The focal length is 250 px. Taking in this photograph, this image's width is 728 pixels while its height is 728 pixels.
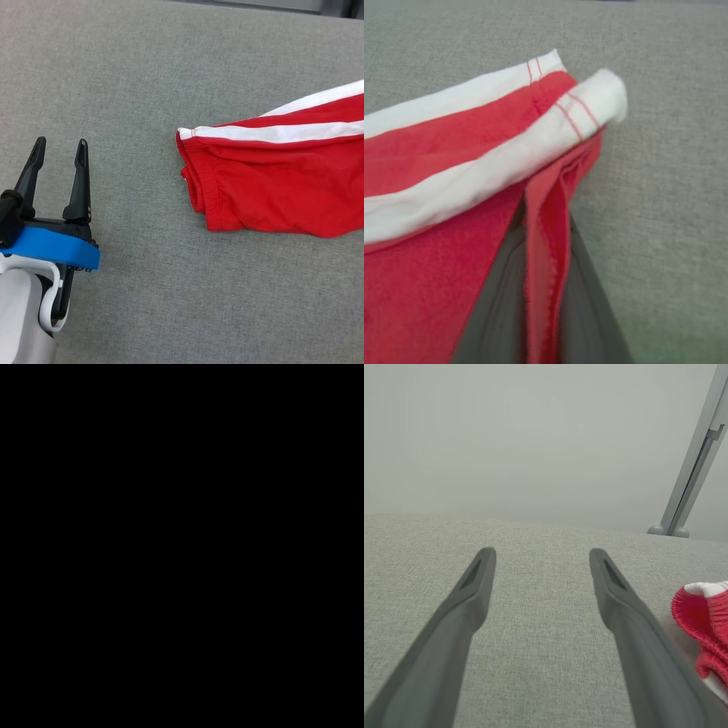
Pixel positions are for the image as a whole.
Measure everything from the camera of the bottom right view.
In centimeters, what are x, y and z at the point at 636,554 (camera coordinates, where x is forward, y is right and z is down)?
(31.5, 11.6, 1.1)

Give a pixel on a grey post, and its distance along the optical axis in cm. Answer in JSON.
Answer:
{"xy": [701, 460], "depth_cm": 57.4}

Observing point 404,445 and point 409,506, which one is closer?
point 404,445

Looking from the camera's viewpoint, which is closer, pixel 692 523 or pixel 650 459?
pixel 650 459

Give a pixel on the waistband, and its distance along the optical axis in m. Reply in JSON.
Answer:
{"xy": [712, 607], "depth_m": 0.160}

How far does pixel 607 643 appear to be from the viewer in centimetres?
19.8

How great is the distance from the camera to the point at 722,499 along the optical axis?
61.1 centimetres

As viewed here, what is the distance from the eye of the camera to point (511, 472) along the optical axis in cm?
62.7

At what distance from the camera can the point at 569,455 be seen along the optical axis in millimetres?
588

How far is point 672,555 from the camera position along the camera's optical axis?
1.051 feet

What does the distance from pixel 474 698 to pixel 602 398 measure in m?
0.571

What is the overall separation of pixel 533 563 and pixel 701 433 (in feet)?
1.703

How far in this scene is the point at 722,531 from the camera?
66.1cm

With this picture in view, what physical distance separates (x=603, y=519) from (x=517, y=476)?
25.8 cm

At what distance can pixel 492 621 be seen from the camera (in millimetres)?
212

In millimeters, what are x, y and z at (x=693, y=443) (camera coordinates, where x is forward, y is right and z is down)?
(547, 339, -235)

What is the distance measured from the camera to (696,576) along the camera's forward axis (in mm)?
279

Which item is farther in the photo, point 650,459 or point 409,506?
point 409,506

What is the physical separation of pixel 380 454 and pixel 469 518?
44.6 cm
